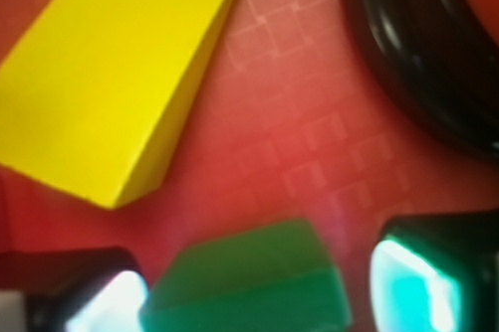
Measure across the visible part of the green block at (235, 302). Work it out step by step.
True span ≈ 3.0 cm
Edge pixels: (147, 302), (347, 302)
Apparent span = 347 − 147 = 200 px
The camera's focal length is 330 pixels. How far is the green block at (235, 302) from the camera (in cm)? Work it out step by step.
Depth = focal length × true span / apparent span = 330 × 3.0 / 200 = 5.0 cm
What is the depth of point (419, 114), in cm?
6.6
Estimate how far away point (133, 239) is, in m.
0.073
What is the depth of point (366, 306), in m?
0.074
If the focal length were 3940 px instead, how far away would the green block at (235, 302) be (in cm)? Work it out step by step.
Depth = focal length × true span / apparent span = 3940 × 3.0 / 200 = 59.1 cm
